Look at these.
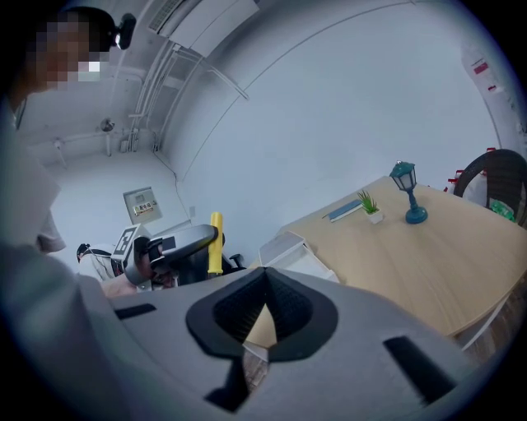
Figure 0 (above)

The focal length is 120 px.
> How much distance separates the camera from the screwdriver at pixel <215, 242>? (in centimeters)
Estimated at 16.1 cm.
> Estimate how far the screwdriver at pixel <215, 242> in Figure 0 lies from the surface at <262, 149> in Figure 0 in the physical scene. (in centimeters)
Close to 111.3 cm.
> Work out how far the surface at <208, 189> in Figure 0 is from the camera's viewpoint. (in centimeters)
159.0 cm from the camera.
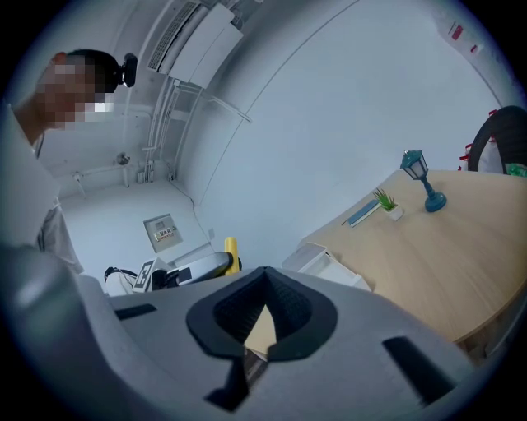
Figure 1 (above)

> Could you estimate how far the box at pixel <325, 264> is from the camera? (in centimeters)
I'd say 42.9 cm.
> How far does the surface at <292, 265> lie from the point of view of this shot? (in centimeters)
Close to 51.0 cm.
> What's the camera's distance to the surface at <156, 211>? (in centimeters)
Approximately 169.3 cm.
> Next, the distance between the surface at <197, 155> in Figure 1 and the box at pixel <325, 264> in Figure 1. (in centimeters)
They're about 219.1 cm apart.
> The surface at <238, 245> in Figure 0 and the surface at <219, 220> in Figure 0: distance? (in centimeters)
Around 153.3 cm.
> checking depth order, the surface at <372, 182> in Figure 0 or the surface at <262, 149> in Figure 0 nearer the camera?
The surface at <372, 182> in Figure 0 is closer to the camera.
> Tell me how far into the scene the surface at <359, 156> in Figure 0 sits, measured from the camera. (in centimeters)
Around 75.6 cm.
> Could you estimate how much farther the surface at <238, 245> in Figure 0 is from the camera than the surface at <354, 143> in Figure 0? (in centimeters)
Estimated 86.5 cm.
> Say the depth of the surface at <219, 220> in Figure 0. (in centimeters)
It's 18.4 cm away.
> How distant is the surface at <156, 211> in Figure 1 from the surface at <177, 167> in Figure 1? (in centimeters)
About 96.3 cm apart.
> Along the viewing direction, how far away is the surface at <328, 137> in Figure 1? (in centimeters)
Somewhere near 84.0 cm.
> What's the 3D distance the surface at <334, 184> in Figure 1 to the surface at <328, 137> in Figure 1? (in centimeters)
Approximately 37.8 cm.
